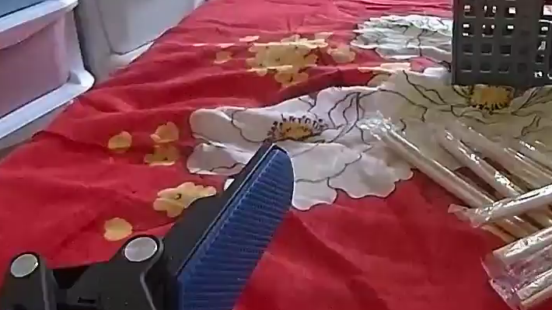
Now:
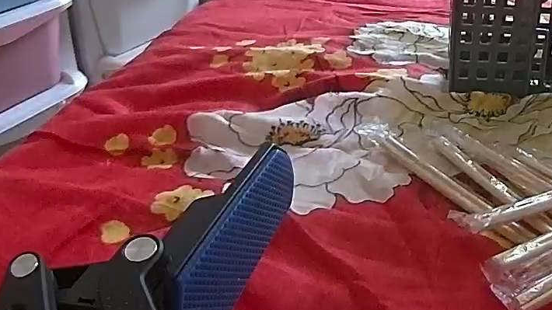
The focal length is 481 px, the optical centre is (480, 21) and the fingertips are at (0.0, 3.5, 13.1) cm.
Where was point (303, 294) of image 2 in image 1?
[304, 289]
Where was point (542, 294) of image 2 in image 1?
[543, 288]
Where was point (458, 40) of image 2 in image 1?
[460, 33]
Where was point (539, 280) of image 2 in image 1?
[540, 275]
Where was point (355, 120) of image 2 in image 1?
[358, 115]
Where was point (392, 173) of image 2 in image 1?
[394, 167]
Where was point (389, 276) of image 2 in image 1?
[389, 270]
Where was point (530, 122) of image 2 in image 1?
[534, 114]
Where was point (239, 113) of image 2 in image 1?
[241, 108]
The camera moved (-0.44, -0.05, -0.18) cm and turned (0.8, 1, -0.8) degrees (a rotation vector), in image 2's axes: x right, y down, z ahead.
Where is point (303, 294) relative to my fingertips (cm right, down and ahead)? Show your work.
Match in image 1: (304, 289)
Lens distortion: significant, but it mostly cancels in the depth
Without the rotation = (304, 289) rotated by (-0.8, -1, 0.8) degrees = (289, 297)
Shift in x = 289 - 303 = -14 px
Pixels from centre = 289 - 480 = -191 px
Depth = (focal length * move right - pixels from centre * move ahead) / shift = (481 * (-0.44) - (-191) * (-0.18)) / (-14) = (-211.64 - 34.38) / (-14) = -246.02 / (-14) = 17.6 cm
Right of the camera: about -7.8 cm
Down from the camera: about 12.0 cm
Offset = (right, down, depth) - fingertips = (-7.8, 12.0, 17.6) - (0.0, 3.5, 13.1) = (-7.8, 8.5, 4.5) cm
Between the fingers? no
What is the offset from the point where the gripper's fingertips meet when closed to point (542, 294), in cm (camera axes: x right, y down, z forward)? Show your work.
Match in image 1: (543, 288)
Lens distortion: significant, but it mostly cancels in the depth
Without the rotation = (543, 288) rotated by (-0.8, -1, 0.8) degrees = (531, 297)
Shift in x = 531 - 542 = -11 px
Pixels from centre = 531 - 480 = 51 px
Depth = (focal length * move right - pixels from centre * move ahead) / shift = (481 * (-0.44) - 51 * (-0.18)) / (-11) = (-211.64 - (-9.18)) / (-11) = -202.46 / (-11) = 18.4 cm
Right of the camera: about 2.7 cm
Down from the camera: about 11.8 cm
Offset = (right, down, depth) - fingertips = (2.7, 11.8, 18.4) - (0.0, 3.5, 13.1) = (2.7, 8.3, 5.3) cm
Between the fingers? no
